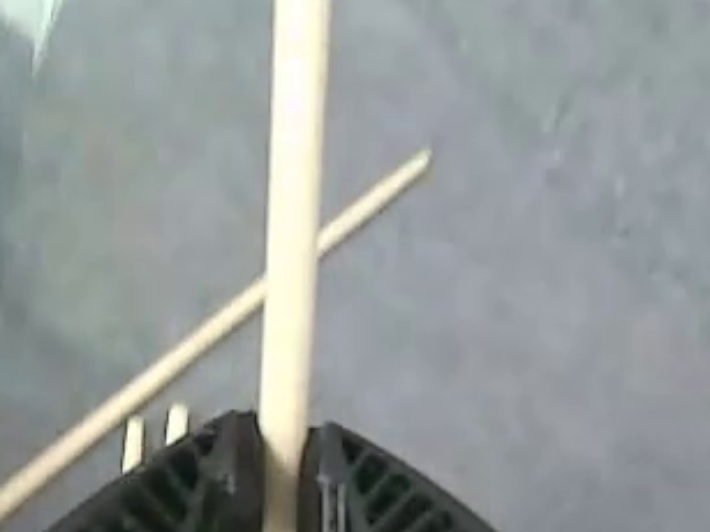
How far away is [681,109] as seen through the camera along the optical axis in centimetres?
38.4

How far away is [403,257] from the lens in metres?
0.336

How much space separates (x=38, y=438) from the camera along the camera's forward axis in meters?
0.292

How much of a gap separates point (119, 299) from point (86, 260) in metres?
0.015

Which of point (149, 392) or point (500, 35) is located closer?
point (149, 392)

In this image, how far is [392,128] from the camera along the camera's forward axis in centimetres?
35.1

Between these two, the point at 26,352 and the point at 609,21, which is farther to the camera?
the point at 609,21

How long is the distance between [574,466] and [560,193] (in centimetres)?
9.4

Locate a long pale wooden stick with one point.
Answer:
(299, 72)

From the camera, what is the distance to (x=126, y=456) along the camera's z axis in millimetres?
295

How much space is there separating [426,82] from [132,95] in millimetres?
100

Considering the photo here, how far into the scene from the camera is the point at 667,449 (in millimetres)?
338

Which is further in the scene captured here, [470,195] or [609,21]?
[609,21]

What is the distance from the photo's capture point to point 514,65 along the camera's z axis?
37.2 cm

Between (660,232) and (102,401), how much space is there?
197mm

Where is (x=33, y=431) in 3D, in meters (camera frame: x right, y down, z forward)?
(-0.090, 0.046, 0.293)

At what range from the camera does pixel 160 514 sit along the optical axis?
110 mm

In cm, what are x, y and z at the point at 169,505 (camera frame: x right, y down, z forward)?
(-2.0, 2.6, 11.4)
